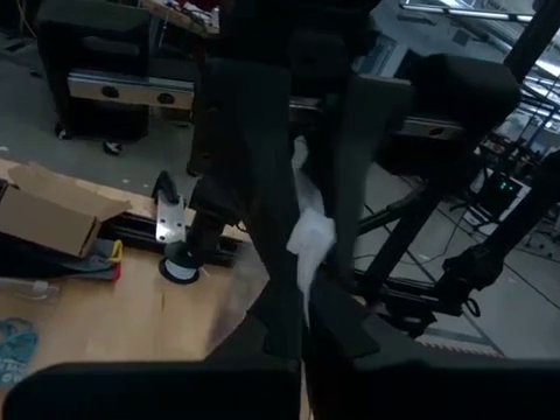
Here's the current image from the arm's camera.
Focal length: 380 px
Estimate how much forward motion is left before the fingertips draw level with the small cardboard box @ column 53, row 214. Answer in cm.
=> Approx. 31.0 cm.
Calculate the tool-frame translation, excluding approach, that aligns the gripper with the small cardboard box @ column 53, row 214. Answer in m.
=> The gripper should go 0.255 m to the left and 0.093 m down.
